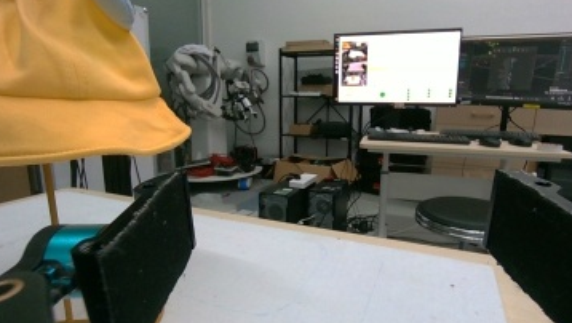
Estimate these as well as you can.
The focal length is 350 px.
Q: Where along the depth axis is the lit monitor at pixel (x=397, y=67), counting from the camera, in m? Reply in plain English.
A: That's 1.73 m.
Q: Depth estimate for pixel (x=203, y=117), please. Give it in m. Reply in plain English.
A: Roughly 3.13 m from the viewpoint.
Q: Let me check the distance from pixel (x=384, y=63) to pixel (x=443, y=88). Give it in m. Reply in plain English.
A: The distance is about 0.32 m.
